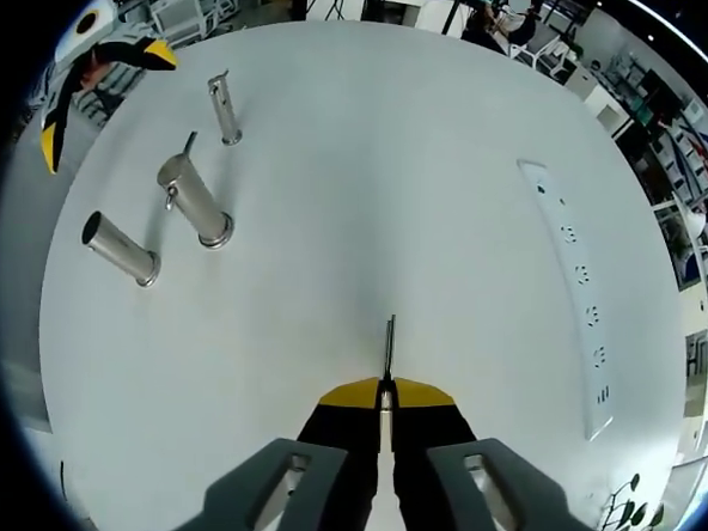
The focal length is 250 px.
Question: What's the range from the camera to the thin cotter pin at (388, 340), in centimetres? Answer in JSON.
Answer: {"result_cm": 13.9}

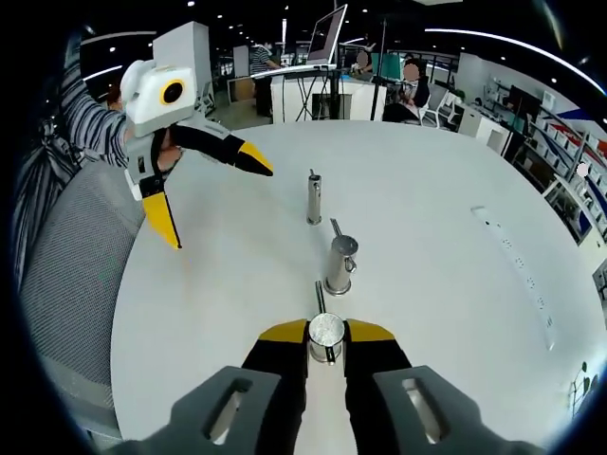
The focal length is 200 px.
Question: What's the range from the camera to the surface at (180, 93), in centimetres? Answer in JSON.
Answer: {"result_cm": 12.5}

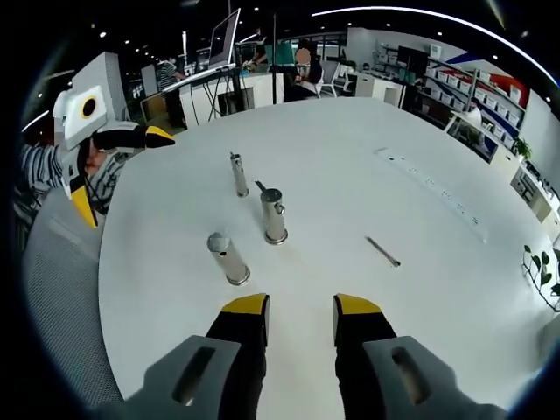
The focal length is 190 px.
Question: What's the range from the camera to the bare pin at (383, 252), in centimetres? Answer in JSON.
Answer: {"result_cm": 19.5}

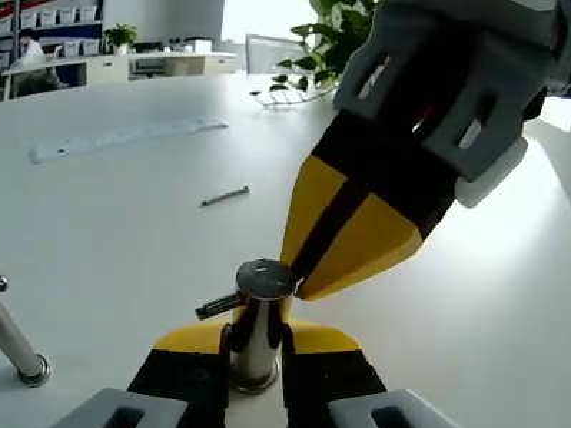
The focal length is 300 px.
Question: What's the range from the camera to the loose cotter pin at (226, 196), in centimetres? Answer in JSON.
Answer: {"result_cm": 26.6}

